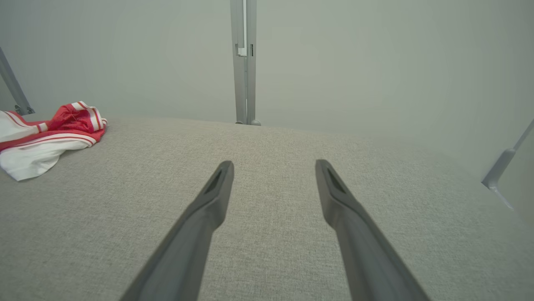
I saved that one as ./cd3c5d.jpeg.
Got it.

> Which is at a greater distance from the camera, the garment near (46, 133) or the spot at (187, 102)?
The spot at (187, 102)
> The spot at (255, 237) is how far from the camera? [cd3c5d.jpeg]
Around 21.1 cm
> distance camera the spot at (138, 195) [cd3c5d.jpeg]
Around 25.1 cm
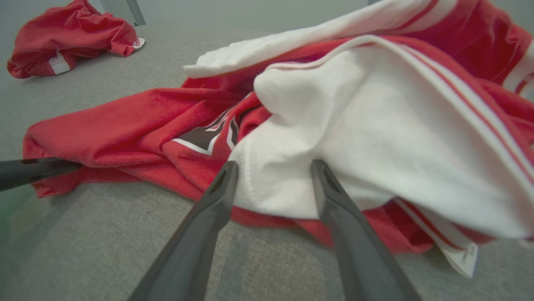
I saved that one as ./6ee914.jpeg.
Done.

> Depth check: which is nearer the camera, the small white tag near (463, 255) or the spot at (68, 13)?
The small white tag near (463, 255)
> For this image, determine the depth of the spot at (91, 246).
Around 12.6 cm
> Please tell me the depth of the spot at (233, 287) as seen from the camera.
Around 10.1 cm
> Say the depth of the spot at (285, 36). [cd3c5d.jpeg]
Around 60.4 cm
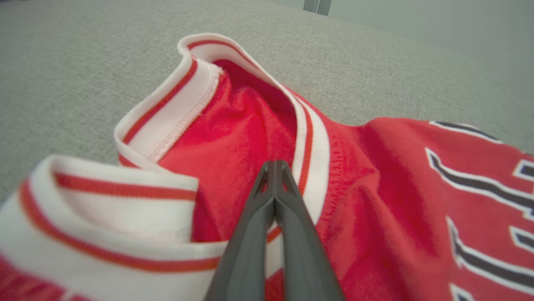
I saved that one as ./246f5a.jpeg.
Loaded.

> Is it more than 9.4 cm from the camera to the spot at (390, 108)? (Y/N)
Y
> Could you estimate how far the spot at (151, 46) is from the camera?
Around 18.6 cm
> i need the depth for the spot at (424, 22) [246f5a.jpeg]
Around 46.5 cm
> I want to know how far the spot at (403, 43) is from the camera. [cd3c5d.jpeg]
Around 57.6 cm
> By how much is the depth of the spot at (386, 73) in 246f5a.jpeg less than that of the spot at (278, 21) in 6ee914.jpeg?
41.8 cm
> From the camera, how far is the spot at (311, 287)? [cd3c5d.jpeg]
Around 17.8 cm
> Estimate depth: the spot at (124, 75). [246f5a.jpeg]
Around 16.0 cm
